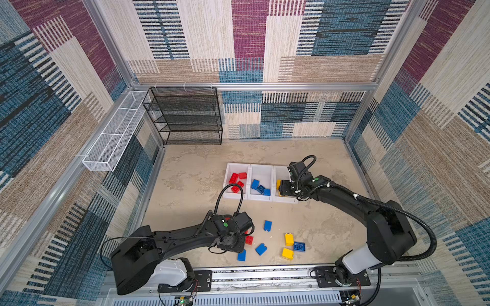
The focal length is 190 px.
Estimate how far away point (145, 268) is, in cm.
40.8
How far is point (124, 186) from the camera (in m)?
0.894
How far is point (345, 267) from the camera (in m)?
0.648
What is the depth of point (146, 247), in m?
0.475
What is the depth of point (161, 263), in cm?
53.3
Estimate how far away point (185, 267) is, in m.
0.645
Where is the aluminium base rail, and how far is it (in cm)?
(253, 286), 74.2 cm
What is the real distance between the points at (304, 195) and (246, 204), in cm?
35.0
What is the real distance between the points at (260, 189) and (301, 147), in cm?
40.8
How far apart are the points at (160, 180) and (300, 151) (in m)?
0.820
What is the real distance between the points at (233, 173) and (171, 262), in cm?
53.5
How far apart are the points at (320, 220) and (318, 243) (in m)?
0.106
